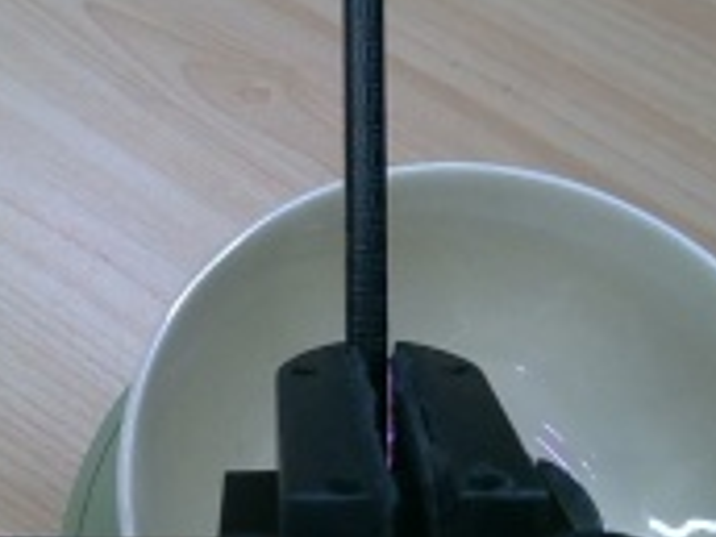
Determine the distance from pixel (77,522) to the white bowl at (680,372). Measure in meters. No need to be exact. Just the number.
0.13
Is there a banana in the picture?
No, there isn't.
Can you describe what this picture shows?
A black gripper reaches in from the bottom of the picture, over a shiny cream bowl on a light wood-grain surface. A thin black rod runs from the gripper's jaws up to the top of the picture. Part of something pale green shows beyond the bowl's left edge.
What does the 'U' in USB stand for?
Universal.
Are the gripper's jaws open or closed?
Closed, or very nearly so.
